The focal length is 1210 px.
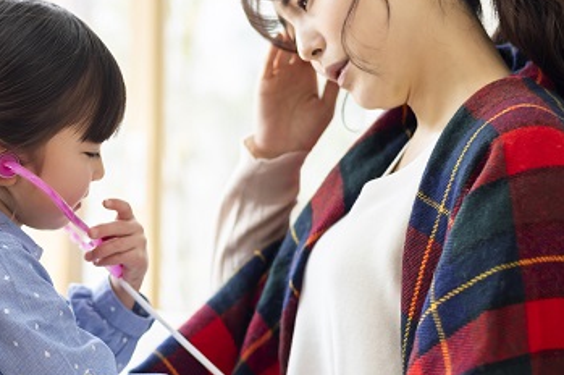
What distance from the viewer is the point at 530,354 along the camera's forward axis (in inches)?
42.9

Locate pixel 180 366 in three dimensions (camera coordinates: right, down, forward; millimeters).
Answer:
(-136, 240, 1610)

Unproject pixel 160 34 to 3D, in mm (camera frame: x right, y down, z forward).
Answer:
(-345, -434, 3451)

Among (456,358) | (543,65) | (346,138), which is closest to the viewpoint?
(456,358)

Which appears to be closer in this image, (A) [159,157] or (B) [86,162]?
(B) [86,162]

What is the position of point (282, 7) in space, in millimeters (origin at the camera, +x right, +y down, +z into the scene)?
(-1, -215, 1463)

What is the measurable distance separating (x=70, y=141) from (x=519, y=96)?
50cm

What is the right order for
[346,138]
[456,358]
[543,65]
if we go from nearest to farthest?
1. [456,358]
2. [543,65]
3. [346,138]

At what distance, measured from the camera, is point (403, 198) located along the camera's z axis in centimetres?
136

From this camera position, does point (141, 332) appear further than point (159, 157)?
No

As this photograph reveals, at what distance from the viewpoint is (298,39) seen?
1447 millimetres

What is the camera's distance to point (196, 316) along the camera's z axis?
163 centimetres

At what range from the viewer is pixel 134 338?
1.58 meters

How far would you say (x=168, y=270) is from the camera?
11.4 ft

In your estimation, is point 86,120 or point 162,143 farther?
point 162,143

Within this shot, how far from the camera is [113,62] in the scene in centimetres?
144

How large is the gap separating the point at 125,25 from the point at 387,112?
1.97 m

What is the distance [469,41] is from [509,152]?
27 cm

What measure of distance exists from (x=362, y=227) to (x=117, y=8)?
2.19m

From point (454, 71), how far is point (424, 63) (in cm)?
4

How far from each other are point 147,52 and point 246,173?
5.79 feet

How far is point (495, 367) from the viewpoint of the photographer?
1078 millimetres

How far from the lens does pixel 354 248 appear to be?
1.35 m
